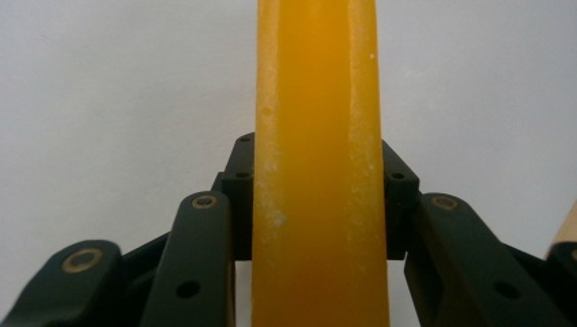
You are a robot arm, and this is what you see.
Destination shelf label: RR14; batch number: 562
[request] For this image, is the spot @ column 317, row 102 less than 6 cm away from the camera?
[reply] No.
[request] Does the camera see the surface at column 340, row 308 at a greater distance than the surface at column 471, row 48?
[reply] No.
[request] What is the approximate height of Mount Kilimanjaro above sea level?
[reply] About 5,895 metres.
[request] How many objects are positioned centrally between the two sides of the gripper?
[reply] One object.
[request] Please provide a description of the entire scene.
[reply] A long, yellow-orange object with pale marks along its edges extends upward through the centre of the view. Dark gripper parts with circular fittings appear on both sides of it. The background is a plain, pale surface, and a small tan item is partly visible at the right edge.
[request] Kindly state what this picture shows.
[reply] The picture shows a long yellow-orange object between the dark parts of a gripper, against a pale surface.
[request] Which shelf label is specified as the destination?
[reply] The specified destination shelf label is RR14.
